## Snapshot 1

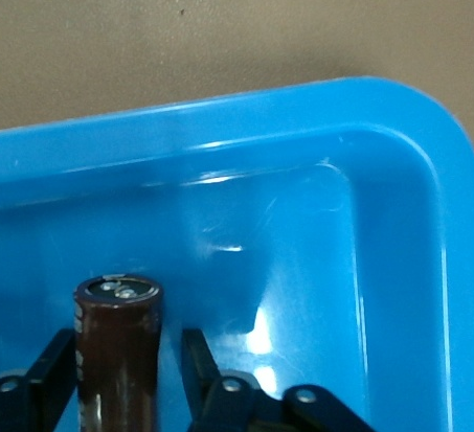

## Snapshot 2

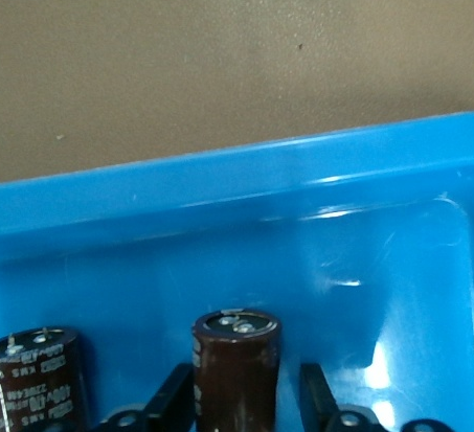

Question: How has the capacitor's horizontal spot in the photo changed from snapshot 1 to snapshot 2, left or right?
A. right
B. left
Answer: A

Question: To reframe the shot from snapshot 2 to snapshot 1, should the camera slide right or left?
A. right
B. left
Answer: A

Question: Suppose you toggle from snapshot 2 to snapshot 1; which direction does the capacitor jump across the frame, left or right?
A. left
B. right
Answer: A

